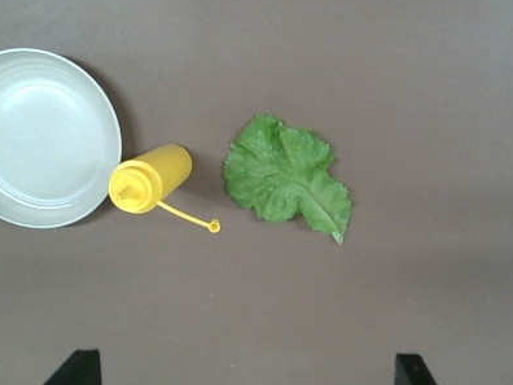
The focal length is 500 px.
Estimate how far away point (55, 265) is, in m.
0.60
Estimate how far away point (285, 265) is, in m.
0.60
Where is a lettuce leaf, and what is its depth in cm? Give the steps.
Position in the image: (275, 170)
Opposite edges: (228, 154), (348, 192)
Size in the image = √((348 − 228)² + (192 − 154)²) = 126 px
Real size ≈ 14.2 cm
Depth = focal length × real size / size in the image = 500 × 14.2 / 126 = 56.3 cm
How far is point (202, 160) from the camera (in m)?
0.57
